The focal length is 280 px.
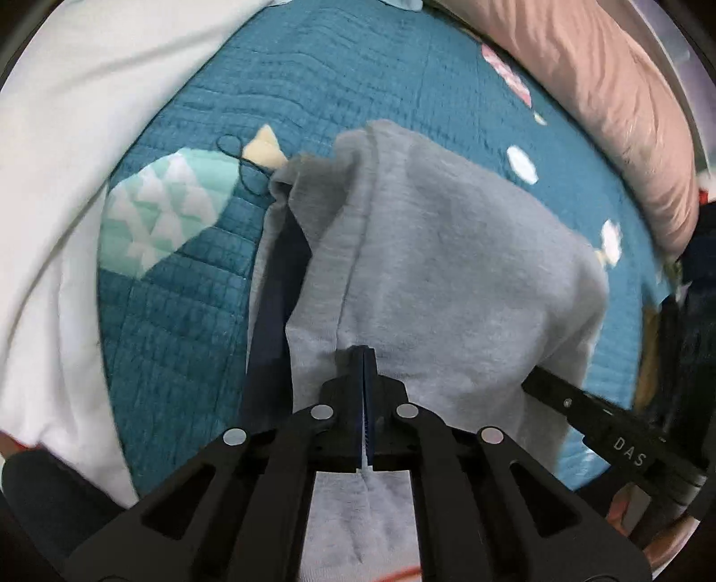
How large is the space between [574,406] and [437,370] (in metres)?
0.098

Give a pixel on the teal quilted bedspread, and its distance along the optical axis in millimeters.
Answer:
(178,313), 103 millimeters

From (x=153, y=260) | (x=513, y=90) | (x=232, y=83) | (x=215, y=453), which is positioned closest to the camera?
(x=215, y=453)

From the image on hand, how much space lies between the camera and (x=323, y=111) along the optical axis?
14.2 cm

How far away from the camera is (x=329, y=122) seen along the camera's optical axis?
14.2cm

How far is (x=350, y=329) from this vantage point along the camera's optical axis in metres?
0.116

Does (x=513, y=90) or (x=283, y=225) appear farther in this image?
(x=513, y=90)

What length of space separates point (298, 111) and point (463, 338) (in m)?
0.156

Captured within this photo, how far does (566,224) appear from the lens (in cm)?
21.3

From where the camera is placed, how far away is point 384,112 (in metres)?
0.156

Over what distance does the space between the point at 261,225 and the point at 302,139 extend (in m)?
0.057

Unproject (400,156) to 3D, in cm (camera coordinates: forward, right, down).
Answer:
(10.9, 1.8, -5.7)

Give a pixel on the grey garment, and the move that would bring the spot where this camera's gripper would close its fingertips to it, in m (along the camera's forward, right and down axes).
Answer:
(447, 250), offset (-0.009, 0.041, -0.052)

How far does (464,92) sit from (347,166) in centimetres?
17.8

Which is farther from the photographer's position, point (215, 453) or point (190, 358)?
point (190, 358)

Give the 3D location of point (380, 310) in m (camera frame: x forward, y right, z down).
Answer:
(0.117, 0.009, 0.010)

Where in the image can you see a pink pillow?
[604, 112]

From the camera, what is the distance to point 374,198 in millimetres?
106

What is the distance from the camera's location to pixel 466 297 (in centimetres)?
12.7

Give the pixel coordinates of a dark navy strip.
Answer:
(272, 304)

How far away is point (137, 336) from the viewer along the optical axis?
9.5 cm
